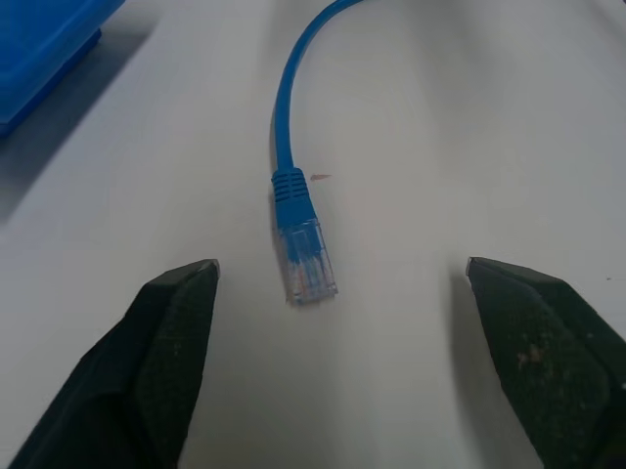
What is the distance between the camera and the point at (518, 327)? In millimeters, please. Roughly 76 millimeters
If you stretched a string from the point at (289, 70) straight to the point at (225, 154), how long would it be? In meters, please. Roughly 0.04 meters
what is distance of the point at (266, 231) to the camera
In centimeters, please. Roughly 11 centimeters
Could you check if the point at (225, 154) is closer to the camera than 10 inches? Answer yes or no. Yes
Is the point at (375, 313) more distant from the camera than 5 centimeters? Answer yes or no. Yes
